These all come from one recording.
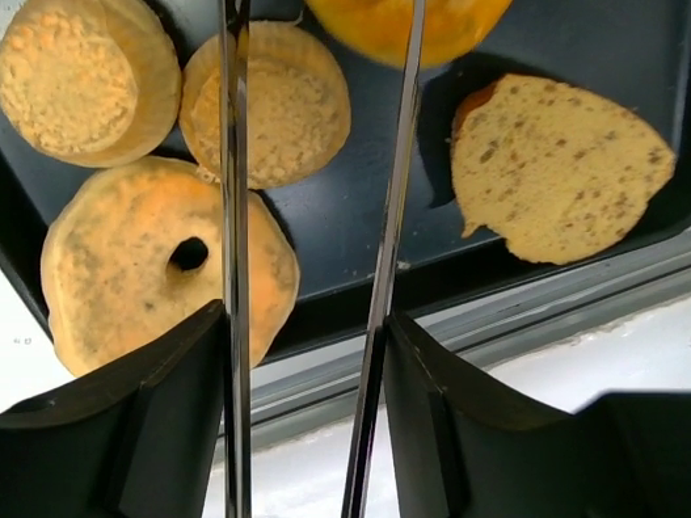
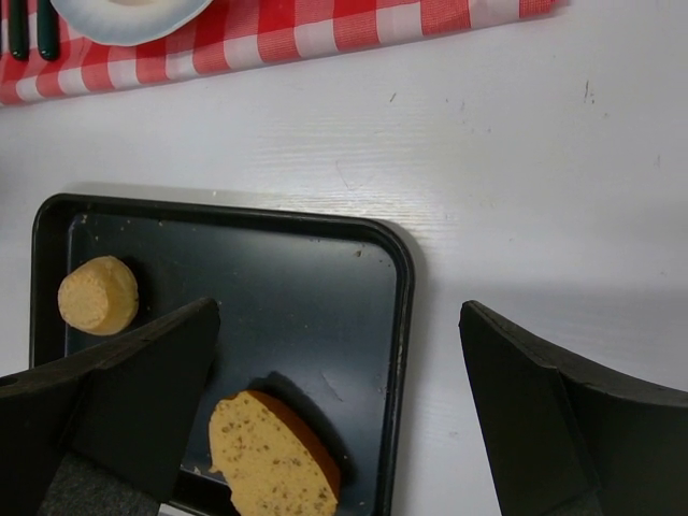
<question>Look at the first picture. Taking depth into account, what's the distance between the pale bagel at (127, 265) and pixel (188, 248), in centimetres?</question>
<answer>Taking depth into account, the pale bagel at (127, 265) and pixel (188, 248) are 3.1 cm apart.</answer>
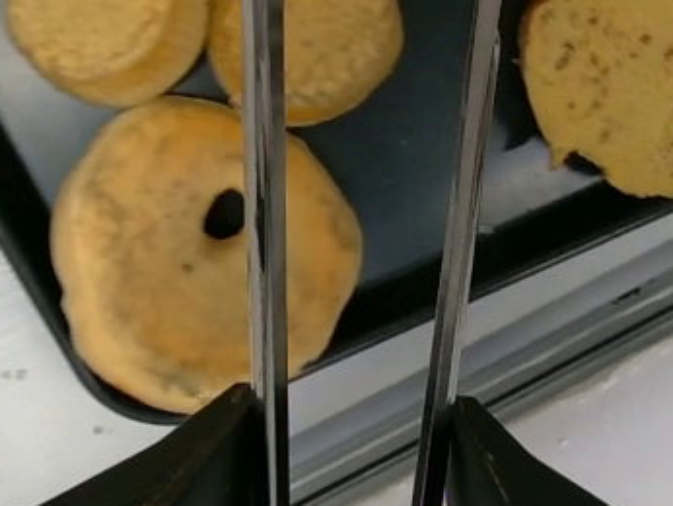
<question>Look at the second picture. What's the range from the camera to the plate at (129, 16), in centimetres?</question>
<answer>The camera sees the plate at (129, 16) at a depth of 30.1 cm.</answer>
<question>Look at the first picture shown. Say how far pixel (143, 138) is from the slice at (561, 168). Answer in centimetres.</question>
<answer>Between pixel (143, 138) and the slice at (561, 168), the distance is 18.0 cm.</answer>
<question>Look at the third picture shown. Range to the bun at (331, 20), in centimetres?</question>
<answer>The bun at (331, 20) lies at roughly 25.8 cm from the camera.</answer>
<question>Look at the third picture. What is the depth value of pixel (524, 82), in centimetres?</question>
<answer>The z-distance from the camera to pixel (524, 82) is 31.1 cm.</answer>
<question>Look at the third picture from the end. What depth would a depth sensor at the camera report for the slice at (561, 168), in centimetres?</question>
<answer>The camera is separated from the slice at (561, 168) by 23.8 cm.</answer>
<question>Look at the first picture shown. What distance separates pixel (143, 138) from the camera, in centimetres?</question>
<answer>The estimated depth of pixel (143, 138) from the camera is 18.5 cm.</answer>
